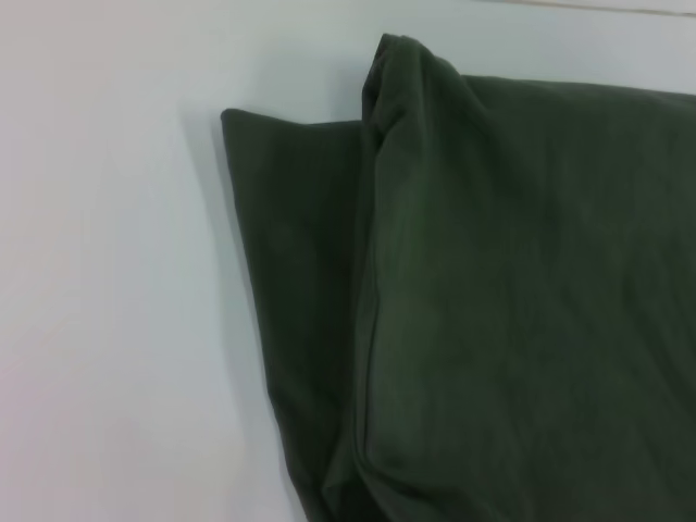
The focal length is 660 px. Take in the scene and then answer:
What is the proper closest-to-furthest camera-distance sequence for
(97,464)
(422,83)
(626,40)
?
1. (97,464)
2. (422,83)
3. (626,40)

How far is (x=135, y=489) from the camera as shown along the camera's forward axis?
0.195 m

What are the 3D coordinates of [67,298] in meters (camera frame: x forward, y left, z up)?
(0.210, 0.086, -0.011)

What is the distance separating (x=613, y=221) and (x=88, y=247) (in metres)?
0.200

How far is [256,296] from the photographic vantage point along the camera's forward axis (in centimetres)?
22.4

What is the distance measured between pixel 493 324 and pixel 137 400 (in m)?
0.125

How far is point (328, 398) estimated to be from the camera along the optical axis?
0.710 feet

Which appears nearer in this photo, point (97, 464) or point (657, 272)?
point (97, 464)

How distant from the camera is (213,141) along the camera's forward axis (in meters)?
0.245

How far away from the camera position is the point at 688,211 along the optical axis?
28.6 cm

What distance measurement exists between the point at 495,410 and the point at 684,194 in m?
0.136

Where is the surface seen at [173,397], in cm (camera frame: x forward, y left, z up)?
(20.8, 5.2, -4.2)

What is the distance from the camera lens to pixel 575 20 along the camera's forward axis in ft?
1.055

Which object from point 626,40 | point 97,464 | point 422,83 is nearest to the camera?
point 97,464

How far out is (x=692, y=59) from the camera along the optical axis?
1.095 feet

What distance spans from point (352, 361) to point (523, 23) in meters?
0.189

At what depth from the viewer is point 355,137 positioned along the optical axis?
10.01 inches

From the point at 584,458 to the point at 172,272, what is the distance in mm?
156

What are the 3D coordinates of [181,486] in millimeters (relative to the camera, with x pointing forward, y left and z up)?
(199, 48, -66)

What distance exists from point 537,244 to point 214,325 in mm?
126

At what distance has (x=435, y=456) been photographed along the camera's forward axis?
215 mm

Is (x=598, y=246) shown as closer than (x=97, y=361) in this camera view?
No

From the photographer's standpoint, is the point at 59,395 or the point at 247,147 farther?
the point at 247,147
